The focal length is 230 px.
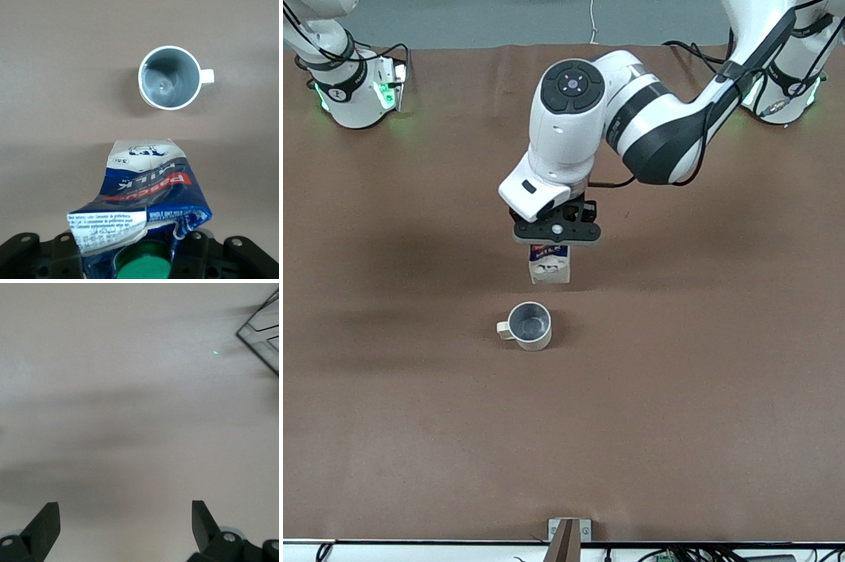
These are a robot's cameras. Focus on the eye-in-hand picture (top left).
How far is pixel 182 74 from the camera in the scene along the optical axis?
354 mm

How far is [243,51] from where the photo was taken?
374 mm

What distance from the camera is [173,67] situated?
357mm

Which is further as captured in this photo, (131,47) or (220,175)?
(220,175)

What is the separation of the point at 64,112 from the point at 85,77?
0.067 m

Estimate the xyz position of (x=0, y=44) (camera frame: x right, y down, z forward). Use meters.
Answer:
(-0.211, -0.146, 0.364)

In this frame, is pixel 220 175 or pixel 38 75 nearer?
pixel 38 75

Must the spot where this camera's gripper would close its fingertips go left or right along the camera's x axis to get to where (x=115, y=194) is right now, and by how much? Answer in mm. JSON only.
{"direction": "left", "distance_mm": 19}

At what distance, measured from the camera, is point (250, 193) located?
403mm

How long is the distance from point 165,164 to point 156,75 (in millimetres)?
227

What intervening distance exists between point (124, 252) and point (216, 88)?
33.5cm

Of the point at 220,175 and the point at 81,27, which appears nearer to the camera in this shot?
the point at 81,27

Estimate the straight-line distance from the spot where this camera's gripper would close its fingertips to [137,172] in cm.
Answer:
4.0

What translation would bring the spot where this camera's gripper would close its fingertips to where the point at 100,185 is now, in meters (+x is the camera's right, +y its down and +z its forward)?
(-0.071, 0.016, 0.231)

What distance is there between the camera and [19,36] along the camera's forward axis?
0.364 m

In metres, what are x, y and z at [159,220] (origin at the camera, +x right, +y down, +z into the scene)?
(0.010, 0.039, 0.108)

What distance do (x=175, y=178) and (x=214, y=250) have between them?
48 mm

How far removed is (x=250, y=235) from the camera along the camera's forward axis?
0.413 m

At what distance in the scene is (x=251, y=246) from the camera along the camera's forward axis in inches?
4.03

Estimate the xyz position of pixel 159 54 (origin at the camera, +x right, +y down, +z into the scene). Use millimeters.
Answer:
(28, -116, 305)

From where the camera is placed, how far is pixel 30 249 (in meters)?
0.107

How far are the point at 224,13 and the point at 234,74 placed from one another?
10.3cm

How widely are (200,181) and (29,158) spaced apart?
0.295 meters

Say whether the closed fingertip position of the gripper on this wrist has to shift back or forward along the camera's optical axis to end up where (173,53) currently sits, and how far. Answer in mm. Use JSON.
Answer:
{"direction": "forward", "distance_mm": 143}

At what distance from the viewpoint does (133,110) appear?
1.250 feet
